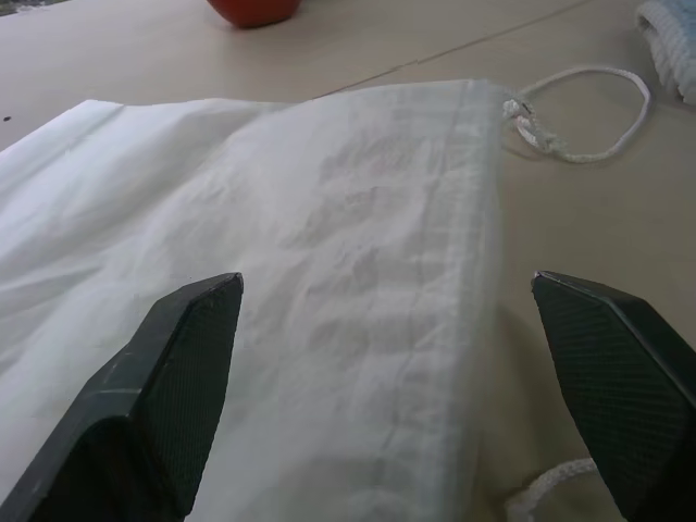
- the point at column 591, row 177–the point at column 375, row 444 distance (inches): 5.3
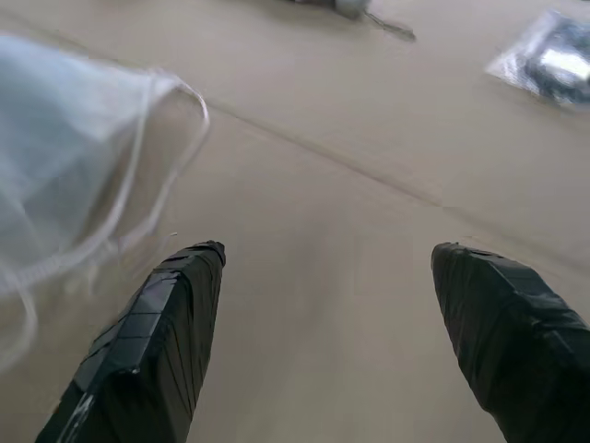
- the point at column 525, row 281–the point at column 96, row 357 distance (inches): 3.1
